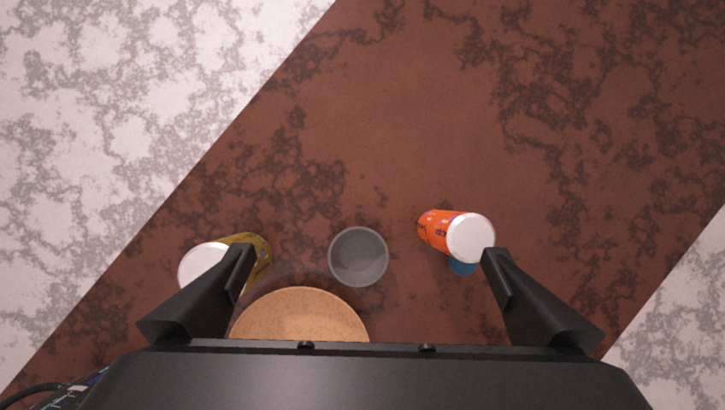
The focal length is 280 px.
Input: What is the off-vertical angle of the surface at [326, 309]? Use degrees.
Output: 90
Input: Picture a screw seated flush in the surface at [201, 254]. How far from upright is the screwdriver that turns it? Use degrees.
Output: 0
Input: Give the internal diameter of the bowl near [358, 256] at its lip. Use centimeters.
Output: 7.8
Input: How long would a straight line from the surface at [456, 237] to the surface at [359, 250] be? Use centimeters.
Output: 16.4
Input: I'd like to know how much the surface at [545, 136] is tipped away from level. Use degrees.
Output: 0
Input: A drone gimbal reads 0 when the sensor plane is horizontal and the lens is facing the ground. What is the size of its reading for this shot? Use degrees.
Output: 3
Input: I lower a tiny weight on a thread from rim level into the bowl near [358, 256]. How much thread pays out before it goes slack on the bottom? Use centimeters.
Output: 2.3
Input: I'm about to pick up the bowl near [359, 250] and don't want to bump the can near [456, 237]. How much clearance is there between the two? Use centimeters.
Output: 5.2
